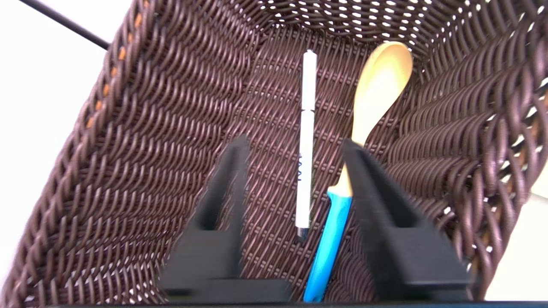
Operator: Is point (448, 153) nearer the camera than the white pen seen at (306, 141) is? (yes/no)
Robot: Yes.
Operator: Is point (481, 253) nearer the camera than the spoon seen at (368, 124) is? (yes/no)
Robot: Yes.
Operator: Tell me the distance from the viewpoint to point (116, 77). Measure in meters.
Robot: 0.147 m.
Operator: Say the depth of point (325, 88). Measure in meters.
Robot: 0.210 m.
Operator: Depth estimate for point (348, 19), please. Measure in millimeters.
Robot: 190 mm.
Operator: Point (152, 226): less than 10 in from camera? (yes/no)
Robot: Yes.
